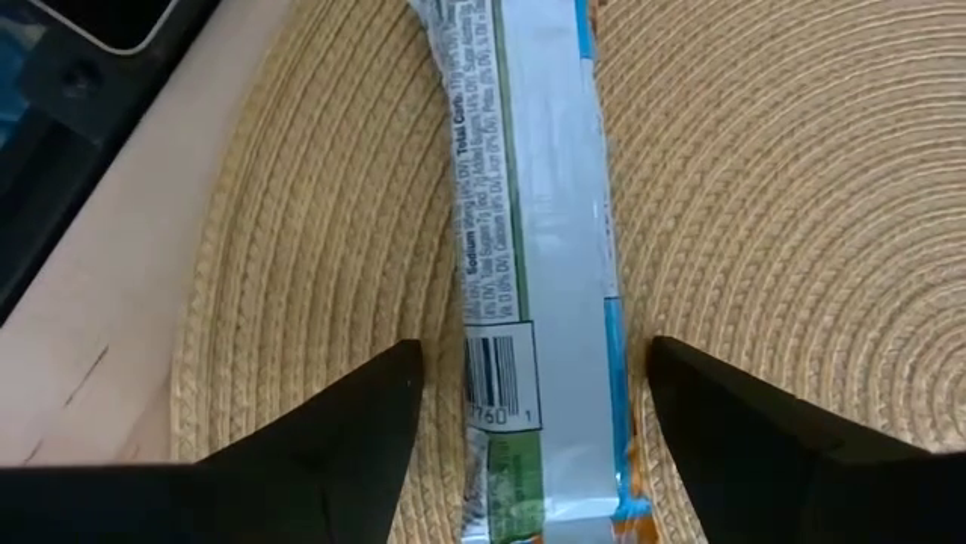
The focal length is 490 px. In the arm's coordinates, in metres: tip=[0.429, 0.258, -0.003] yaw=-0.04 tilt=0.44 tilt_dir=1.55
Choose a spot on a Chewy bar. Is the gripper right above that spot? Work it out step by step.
Chewy bar: at (548, 413)
Going straight down, the gripper lands at: (534, 356)
Gap right in the picture ≈ 0.000 m
Gap up in the picture ≈ -0.008 m
Picture right, in the arm's axes = (cos(yaw), sin(yaw)) = (cos(-0.04), sin(-0.04)) = (0.999, -0.040)
Picture up, in the arm's axes = (-sin(yaw), cos(yaw)) = (0.040, 0.999)
Move = gap right · picture right + gap up · picture up = 0.000 · (0.999, -0.040) + (-0.008) · (0.040, 0.999) = (0.000, -0.008) m
Target = tip + move = (0.429, 0.258) + (0.000, -0.008) = (0.429, 0.250) m
Length of the move = √(0.000² + (-0.008)²) = 0.008 m
Lined up (within 0.02 m)? 0.008 < 0.02, so yes
